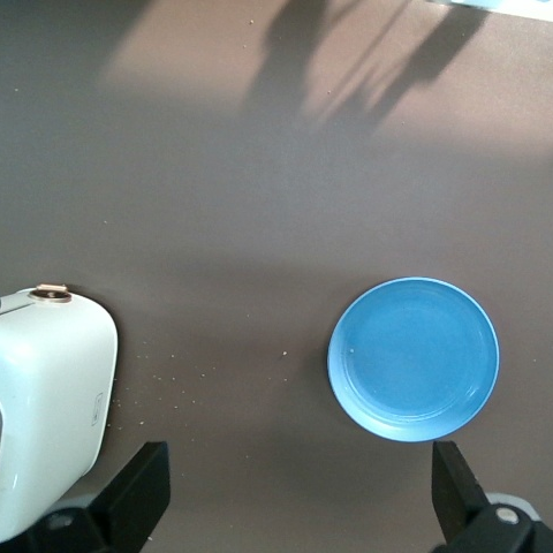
**To slide the white toaster away from the centre of the photo, which side of it should you push on, left or right?**
right

**If the white toaster were knocked straight sideways toward the farther of the photo's left and right edges, which edge would it head for, left or right?**
right

**Before grasping, the arm should get the blue plate @ <413, 356> into the image centre. Should the camera yaw right or left?**
right

